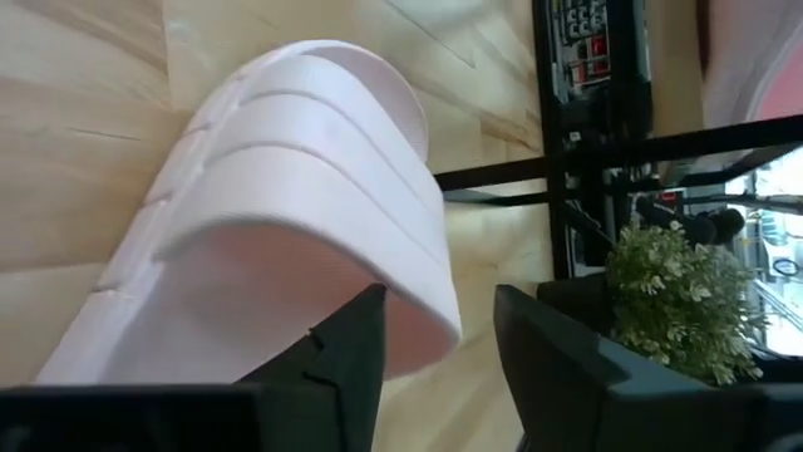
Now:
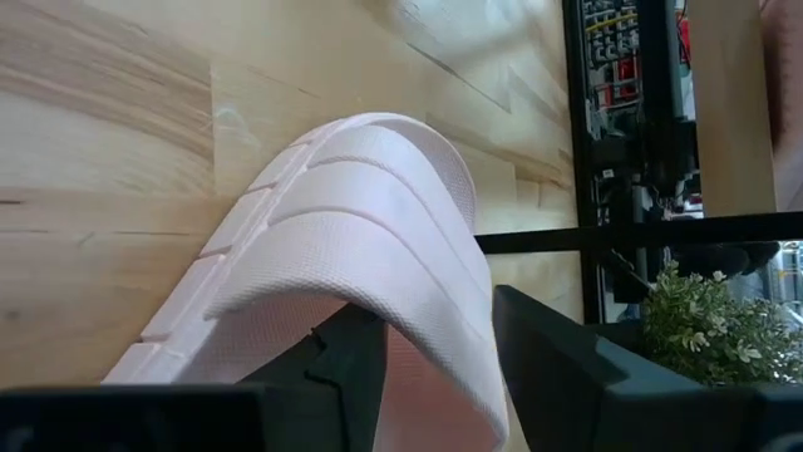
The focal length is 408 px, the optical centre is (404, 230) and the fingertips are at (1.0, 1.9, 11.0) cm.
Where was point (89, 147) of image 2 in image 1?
[40, 42]
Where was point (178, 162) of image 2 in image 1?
[132, 70]
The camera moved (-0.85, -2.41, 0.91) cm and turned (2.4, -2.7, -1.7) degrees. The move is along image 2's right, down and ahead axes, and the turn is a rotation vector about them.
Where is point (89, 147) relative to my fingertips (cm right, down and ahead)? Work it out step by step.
In image 1: (40, 42)
Lens distortion: small
Without the rotation = (40, 42) rotated by (-2.4, 2.7, 1.7) degrees = (84, 59)
Disparity in y = 59 - 147 = -88 px
Pixels from centre = 59 - 230 = -171 px
Depth = (focal length * move down - pixels from centre * move ahead) / disparity = (408 * (-2.41) - (-171) * 0.91) / (-88) = (-983.28 - (-155.61)) / (-88) = -827.67 / (-88) = 9.4 cm
Right of the camera = (x - centre x) * depth / focal length = (89 - 404) * 9.4 / 408 = -7.3 cm
Down from the camera = (y - centre y) * depth / focal length = (147 - 230) * 9.4 / 408 = -1.9 cm
Offset = (right, down, depth) - fingertips = (-7.3, -1.9, 9.4) - (1.0, 1.9, 11.0) = (-8.3, -3.8, -1.6) cm
Would closing now pinch that exact spot? no
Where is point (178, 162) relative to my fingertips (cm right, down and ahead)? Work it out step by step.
In image 1: (132, 70)
Lens distortion: small
Without the rotation = (132, 70) rotated by (-2.4, 2.7, 1.7) degrees = (167, 86)
Disparity in y = 86 - 162 = -76 px
Pixels from centre = 86 - 230 = -144 px
Depth = (focal length * move down - pixels from centre * move ahead) / disparity = (408 * (-2.41) - (-144) * 0.91) / (-76) = (-983.28 - (-131.04)) / (-76) = -852.24 / (-76) = 11.2 cm
Right of the camera = (x - centre x) * depth / focal length = (178 - 404) * 11.2 / 408 = -6.2 cm
Down from the camera = (y - centre y) * depth / focal length = (162 - 230) * 11.2 / 408 = -1.9 cm
Offset = (right, down, depth) - fingertips = (-6.2, -1.9, 11.2) - (1.0, 1.9, 11.0) = (-7.2, -3.8, 0.2) cm
Would closing now pinch that exact spot? no
